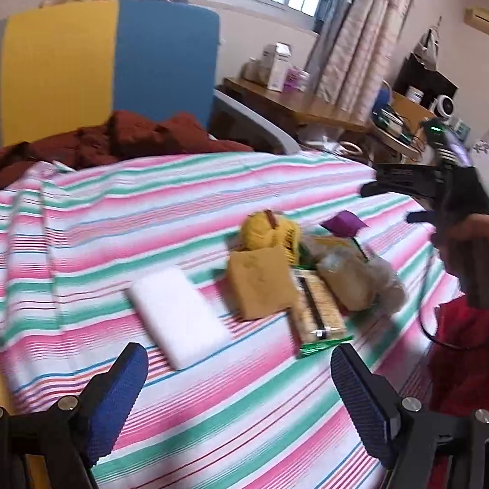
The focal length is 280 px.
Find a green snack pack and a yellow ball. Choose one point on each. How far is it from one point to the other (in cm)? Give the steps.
Green snack pack: at (317, 314), depth ~ 27.9 cm
Yellow ball: at (268, 227), depth ~ 32.2 cm
Offset in the image plane ~ 10.5 cm
Depth offset = 32.2 - 27.9 = 4.3 cm
Straight-line distance = sqrt(offset in the image plane**2 + depth offset**2) = sqrt(10.5**2 + 4.3**2) = 11.3 cm
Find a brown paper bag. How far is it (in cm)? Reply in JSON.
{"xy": [263, 281], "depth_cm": 28.2}
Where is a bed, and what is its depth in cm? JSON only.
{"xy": [198, 186], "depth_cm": 42.2}
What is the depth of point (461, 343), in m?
0.276
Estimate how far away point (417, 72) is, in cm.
154.5
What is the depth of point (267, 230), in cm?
32.1
